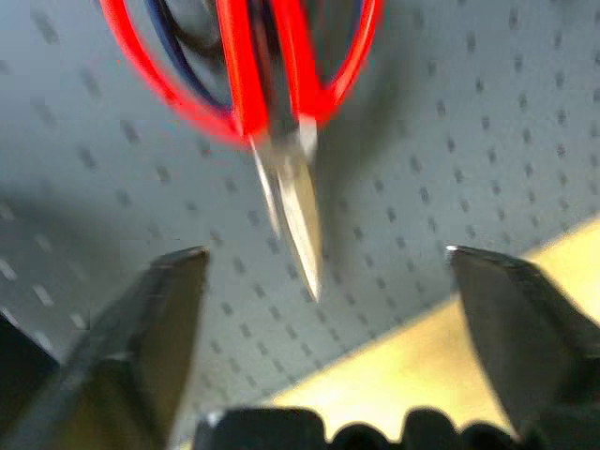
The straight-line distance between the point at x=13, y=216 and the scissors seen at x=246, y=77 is 14.3 centimeters.
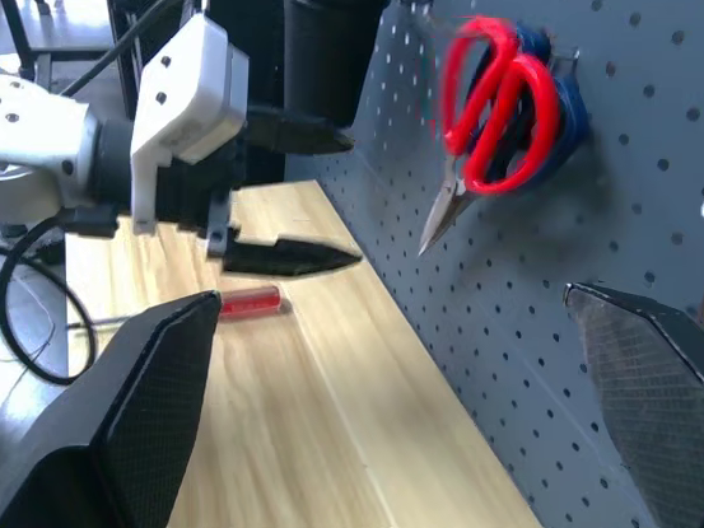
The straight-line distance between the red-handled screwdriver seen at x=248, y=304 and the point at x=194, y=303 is 36.1 centimeters.
